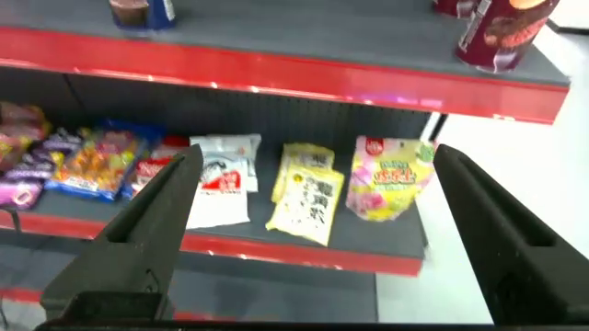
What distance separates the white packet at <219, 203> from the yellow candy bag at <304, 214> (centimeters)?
18.6 cm
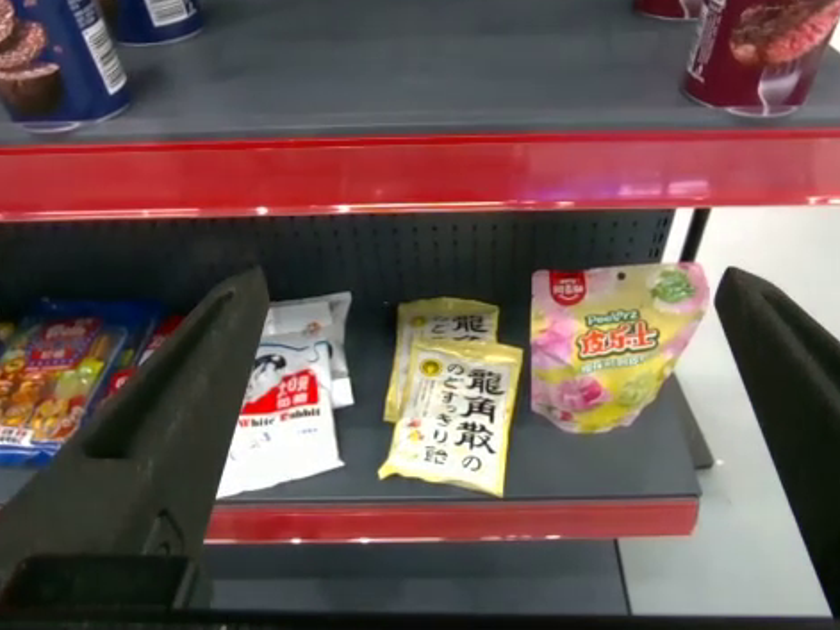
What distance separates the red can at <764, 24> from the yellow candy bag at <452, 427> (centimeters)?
47.8 cm
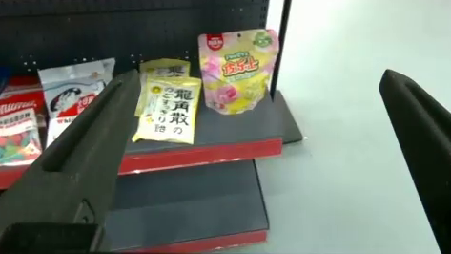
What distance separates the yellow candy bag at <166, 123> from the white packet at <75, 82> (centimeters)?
24.3 cm
